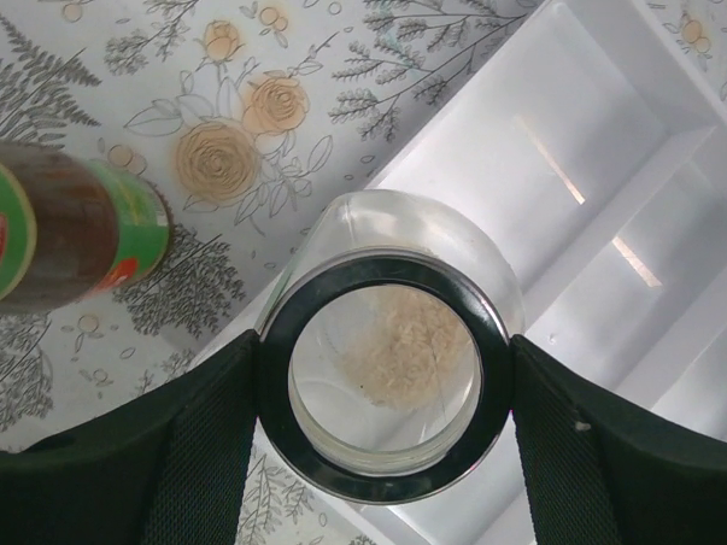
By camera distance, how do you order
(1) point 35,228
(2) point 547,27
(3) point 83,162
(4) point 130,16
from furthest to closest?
(2) point 547,27, (4) point 130,16, (3) point 83,162, (1) point 35,228

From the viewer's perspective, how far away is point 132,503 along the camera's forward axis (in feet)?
0.224

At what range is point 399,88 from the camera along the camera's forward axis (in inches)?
10.31

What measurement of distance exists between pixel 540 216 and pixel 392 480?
18.4 centimetres

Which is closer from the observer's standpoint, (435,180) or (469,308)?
(469,308)

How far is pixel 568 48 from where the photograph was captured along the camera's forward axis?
10.60 inches

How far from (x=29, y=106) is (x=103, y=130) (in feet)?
0.106

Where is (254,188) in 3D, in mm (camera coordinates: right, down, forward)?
(-53, -41, 258)

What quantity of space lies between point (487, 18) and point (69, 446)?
268 millimetres

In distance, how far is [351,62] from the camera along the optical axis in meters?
0.258

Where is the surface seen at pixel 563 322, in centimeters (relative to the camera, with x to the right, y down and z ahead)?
(11.1, 2.8, 28.0)

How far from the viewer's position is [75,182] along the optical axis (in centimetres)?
15.2

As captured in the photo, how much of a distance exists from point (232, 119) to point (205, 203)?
0.042 meters

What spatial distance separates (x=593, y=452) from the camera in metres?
0.078

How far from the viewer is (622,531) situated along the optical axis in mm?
68

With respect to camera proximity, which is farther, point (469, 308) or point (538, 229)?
point (538, 229)

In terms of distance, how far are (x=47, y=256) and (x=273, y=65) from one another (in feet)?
0.512

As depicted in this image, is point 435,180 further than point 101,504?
Yes

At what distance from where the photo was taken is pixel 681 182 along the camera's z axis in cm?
28.4

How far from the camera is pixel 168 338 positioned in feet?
0.849

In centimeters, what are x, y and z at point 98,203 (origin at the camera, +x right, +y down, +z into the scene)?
(-8.0, -2.1, 16.2)

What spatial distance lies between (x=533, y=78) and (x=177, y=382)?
24.1cm

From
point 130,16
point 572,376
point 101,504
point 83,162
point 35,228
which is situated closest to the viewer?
point 101,504
